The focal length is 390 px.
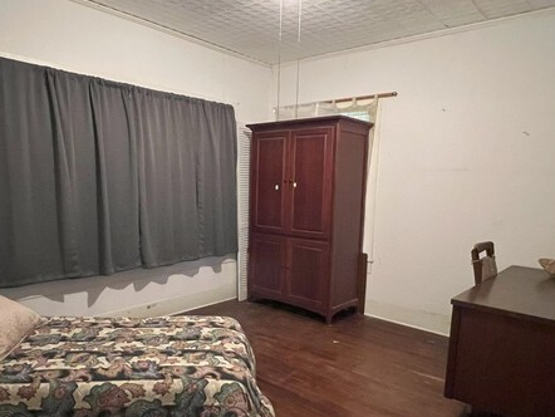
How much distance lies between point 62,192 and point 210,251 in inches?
61.8

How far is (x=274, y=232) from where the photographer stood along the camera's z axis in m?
4.01

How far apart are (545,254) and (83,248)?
3.59m

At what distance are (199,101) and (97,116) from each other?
1.05 meters

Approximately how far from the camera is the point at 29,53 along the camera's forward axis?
270 centimetres

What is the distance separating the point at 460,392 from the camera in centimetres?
221

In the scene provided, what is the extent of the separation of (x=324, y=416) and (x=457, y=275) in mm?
1904

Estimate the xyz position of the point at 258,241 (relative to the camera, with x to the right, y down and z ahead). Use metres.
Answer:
(-0.22, 0.36, 4.17)

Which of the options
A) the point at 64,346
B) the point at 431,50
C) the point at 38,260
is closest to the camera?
the point at 64,346

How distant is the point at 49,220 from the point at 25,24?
1.37m

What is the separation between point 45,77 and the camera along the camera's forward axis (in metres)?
2.71

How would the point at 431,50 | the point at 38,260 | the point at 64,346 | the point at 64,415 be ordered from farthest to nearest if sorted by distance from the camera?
the point at 431,50 > the point at 38,260 > the point at 64,346 > the point at 64,415

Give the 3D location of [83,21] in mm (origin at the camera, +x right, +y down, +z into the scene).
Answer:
(-1491, -1422, 2976)

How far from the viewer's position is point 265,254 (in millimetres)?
4103

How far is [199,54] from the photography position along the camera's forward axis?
385 cm

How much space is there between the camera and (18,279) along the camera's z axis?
8.51ft

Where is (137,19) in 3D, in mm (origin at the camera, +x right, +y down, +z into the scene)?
(-1187, -1584, 3306)

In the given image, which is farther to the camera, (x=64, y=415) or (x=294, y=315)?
(x=294, y=315)

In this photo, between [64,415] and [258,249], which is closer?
[64,415]

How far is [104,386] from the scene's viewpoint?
1637 millimetres

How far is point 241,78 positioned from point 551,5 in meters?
2.68

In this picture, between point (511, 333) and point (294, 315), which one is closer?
point (511, 333)

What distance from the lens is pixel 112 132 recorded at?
3.10 meters
